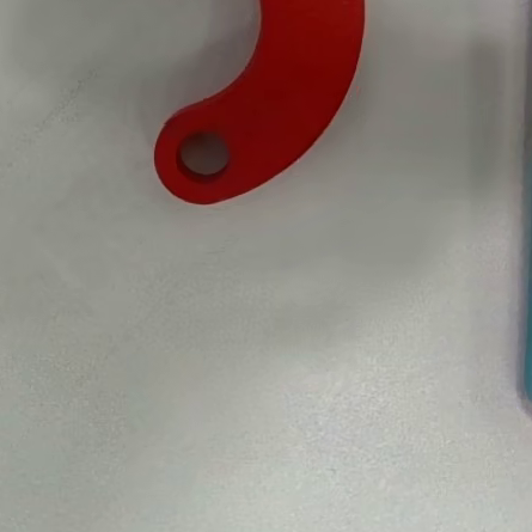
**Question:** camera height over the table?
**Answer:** It's 145 mm up.

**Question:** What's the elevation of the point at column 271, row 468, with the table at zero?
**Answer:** Its height is 0 mm.

